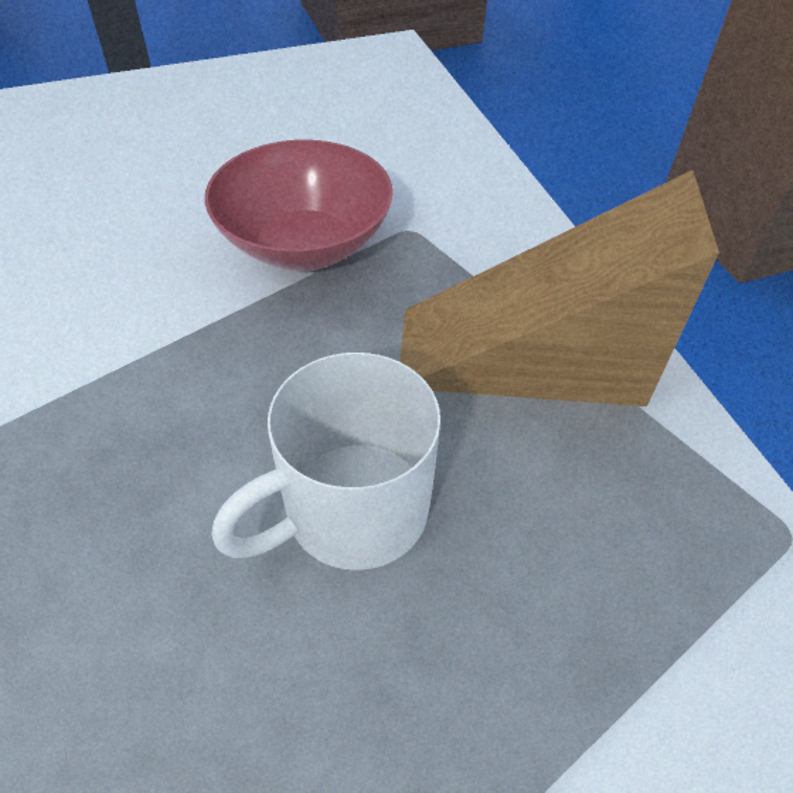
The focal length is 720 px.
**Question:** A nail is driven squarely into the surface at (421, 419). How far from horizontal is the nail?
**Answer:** About 0 deg.

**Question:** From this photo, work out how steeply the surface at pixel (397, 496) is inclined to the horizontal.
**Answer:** About 90 deg.

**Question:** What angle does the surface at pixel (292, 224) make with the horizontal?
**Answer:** About 0 deg.

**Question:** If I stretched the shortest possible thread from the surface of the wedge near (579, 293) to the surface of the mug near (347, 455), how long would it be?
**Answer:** About 2.0 inches.

